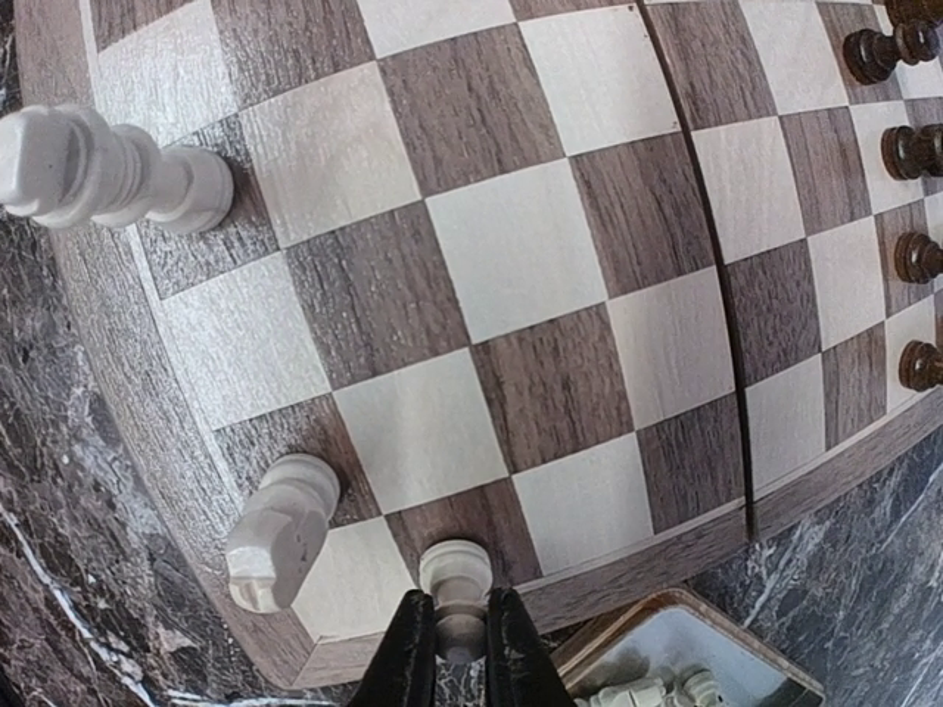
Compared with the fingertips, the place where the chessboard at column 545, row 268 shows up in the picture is higher.
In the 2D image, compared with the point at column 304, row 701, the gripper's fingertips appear higher.
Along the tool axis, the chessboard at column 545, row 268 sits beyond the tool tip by 3 centimeters.
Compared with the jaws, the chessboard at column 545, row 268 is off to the right.
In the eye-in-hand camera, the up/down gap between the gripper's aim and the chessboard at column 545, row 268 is 6 centimeters up.
